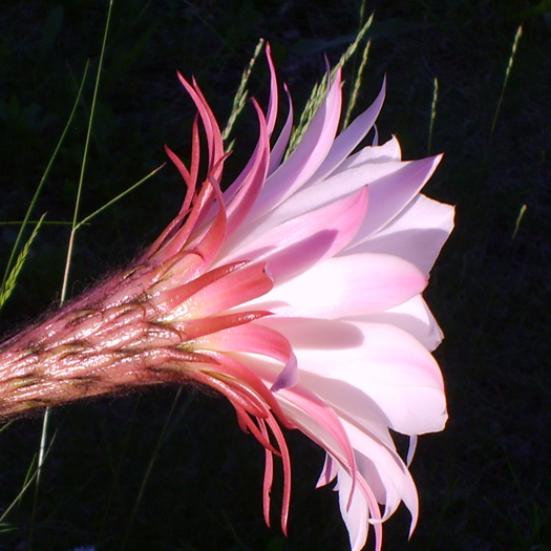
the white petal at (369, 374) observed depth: 34 cm
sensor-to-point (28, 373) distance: 37 cm
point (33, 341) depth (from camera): 37 cm
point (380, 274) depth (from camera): 33 cm
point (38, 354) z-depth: 37 cm
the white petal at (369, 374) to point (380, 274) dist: 3 cm
